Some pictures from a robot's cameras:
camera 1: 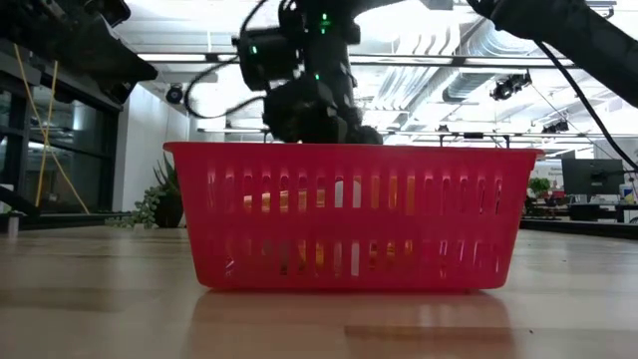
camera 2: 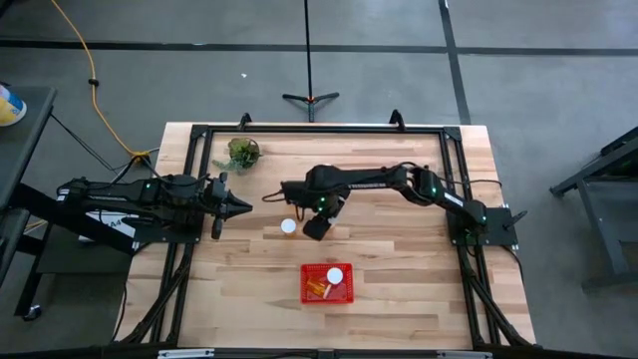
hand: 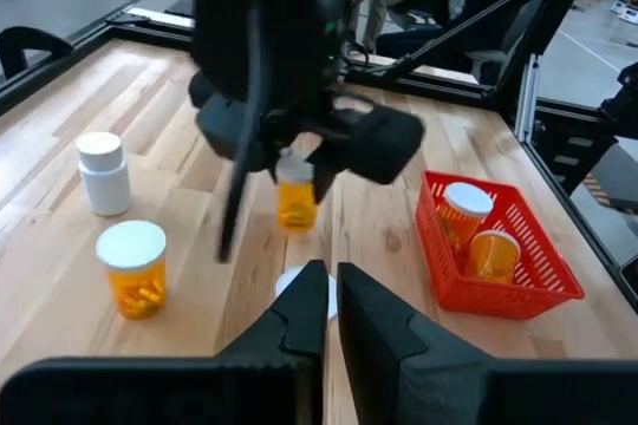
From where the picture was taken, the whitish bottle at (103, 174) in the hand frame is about 13.2 inches away.
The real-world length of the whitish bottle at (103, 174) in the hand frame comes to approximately 3.1 inches.
